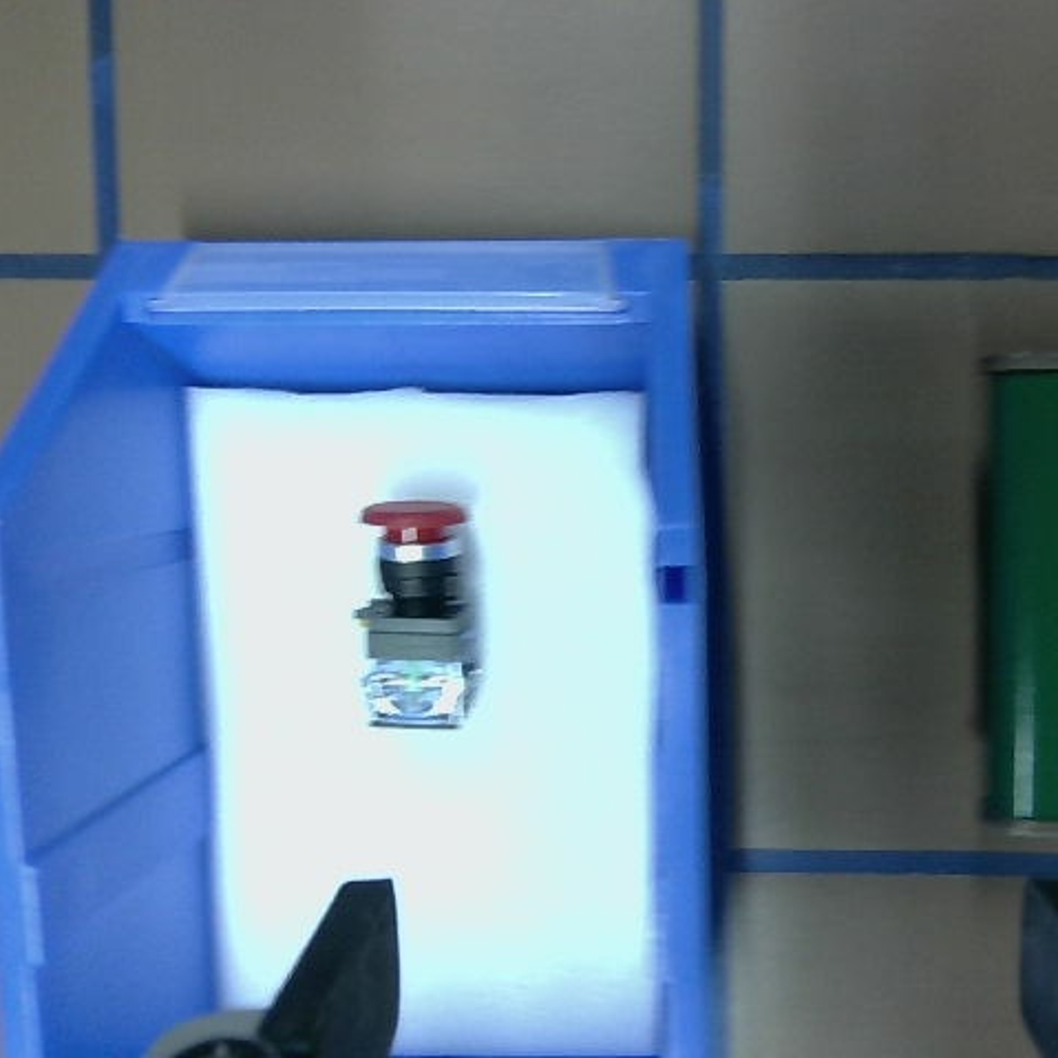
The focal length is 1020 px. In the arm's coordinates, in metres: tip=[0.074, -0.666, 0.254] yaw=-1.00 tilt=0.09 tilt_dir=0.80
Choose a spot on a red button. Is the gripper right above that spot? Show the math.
Red button: at (409, 522)
Going straight down, the gripper lands at: (699, 738)
Offset right in the image ≈ -0.094 m
Offset up in the image ≈ 0.057 m
Image right, in the arm's axes = (cos(yaw), sin(yaw)) = (cos(-1.00), sin(-1.00)) = (0.540, -0.841)
Image up, in the arm's axes = (-sin(yaw), cos(yaw)) = (0.841, 0.540)
Move = offset right × image right + offset up × image up = -0.094 × (0.540, -0.841) + 0.057 × (0.841, 0.540) = (-0.003, 0.110) m
Target = tip + move = (0.074, -0.666) + (-0.003, 0.110) = (0.071, -0.556) m
Length of the move = √((-0.003)² + 0.110²) = 0.110 m
Lined up (within 0.02 m)? 0.110 ≥ 0.02, so no
